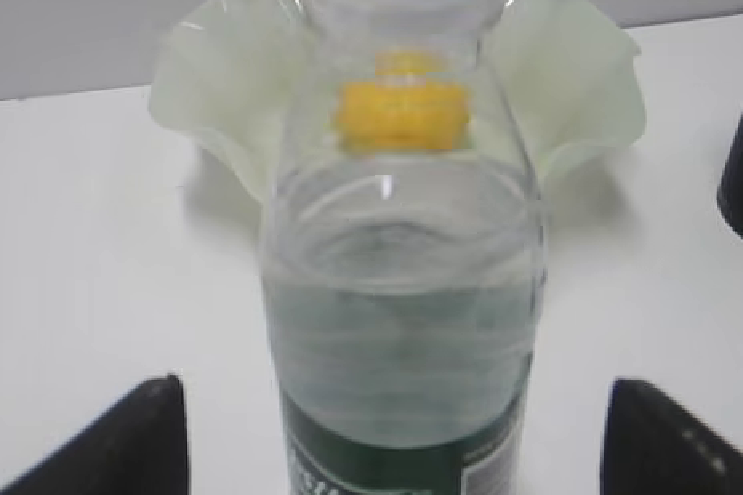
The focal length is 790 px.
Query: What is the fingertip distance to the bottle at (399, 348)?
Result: 0.026 m
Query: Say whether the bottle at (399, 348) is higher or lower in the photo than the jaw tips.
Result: higher
